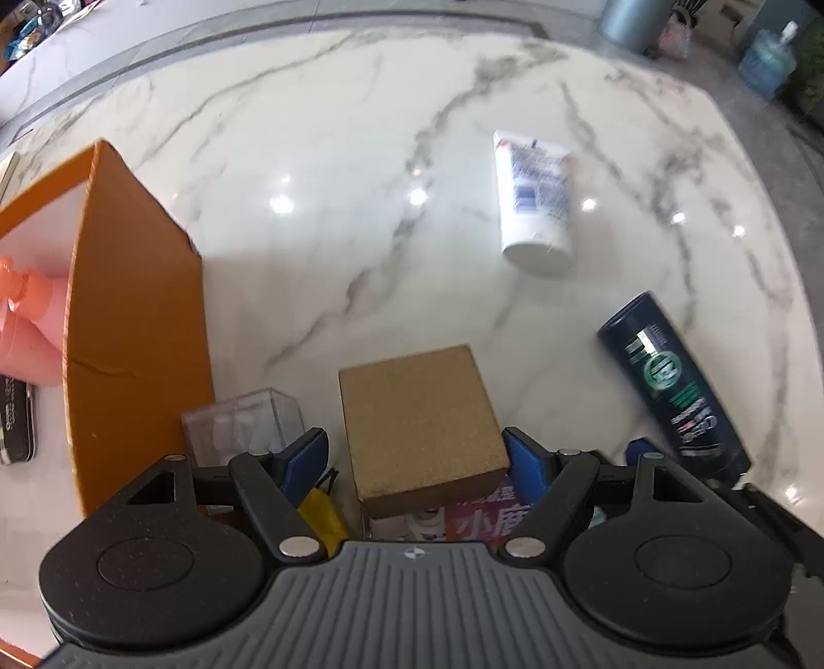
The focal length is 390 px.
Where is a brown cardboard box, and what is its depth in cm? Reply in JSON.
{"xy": [420, 427], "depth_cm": 12.8}
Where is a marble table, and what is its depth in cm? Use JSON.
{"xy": [335, 216], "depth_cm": 22.3}
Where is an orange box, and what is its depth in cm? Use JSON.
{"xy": [134, 319], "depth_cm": 11.9}
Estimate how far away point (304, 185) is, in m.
0.229
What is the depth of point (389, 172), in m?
0.235
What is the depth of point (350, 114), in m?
0.251
